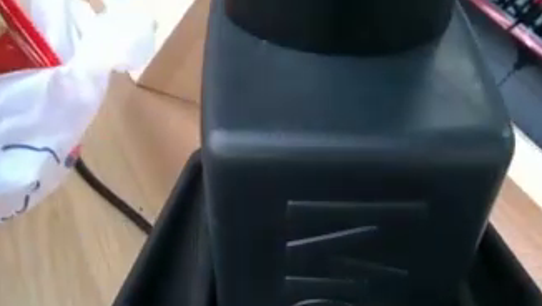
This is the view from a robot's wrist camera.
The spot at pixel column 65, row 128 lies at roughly 22 centimeters from the camera.
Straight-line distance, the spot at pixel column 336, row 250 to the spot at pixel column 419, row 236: 1 centimeter.
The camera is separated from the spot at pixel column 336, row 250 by 7 centimeters.
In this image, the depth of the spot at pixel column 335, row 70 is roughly 7 centimeters.
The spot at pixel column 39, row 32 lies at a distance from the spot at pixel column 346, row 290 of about 20 centimeters.
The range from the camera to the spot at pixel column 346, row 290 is 7 centimeters.
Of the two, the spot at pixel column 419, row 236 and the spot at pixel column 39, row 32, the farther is the spot at pixel column 39, row 32.
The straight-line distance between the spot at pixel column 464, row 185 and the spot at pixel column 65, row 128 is 19 centimeters.
